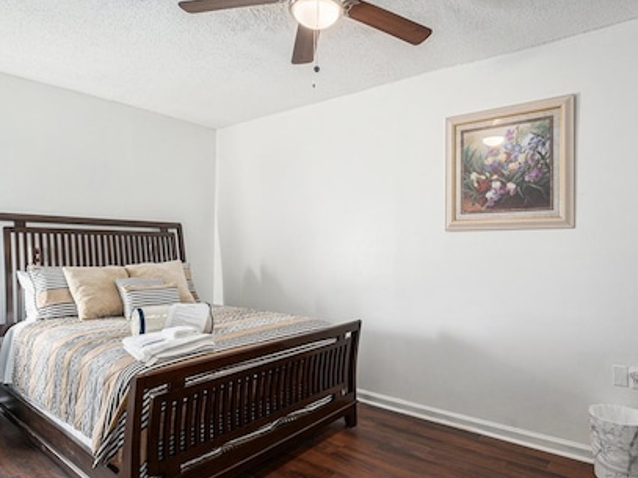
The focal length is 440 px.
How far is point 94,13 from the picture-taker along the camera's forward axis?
2.53 meters

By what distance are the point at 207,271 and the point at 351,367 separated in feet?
7.63

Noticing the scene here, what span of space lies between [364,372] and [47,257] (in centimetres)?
267

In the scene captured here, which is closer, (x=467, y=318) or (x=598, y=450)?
(x=598, y=450)

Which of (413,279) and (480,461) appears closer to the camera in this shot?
(480,461)

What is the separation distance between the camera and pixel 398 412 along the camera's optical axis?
3.32 metres

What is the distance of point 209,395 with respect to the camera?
211cm

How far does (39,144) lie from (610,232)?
4153 mm

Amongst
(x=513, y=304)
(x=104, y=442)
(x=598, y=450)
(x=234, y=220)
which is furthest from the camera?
(x=234, y=220)

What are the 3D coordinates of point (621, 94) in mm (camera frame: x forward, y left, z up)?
(2469, -1736, 825)

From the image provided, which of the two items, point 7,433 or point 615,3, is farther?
point 7,433

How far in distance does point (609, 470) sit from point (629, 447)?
18 centimetres

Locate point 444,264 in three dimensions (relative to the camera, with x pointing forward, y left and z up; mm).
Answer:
(3156, -911, -182)

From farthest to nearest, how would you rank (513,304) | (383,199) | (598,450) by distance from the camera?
(383,199) > (513,304) > (598,450)

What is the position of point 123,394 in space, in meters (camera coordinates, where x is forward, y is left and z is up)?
(1.92, 0.83, -0.66)

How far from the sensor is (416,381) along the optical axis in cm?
327

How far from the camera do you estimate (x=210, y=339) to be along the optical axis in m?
2.37

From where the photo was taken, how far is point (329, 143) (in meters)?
3.88

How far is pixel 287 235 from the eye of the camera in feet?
13.7

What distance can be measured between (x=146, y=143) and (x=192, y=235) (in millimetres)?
1012

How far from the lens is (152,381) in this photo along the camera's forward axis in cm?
182

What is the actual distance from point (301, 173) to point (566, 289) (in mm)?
2382

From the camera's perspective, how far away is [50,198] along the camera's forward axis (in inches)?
146
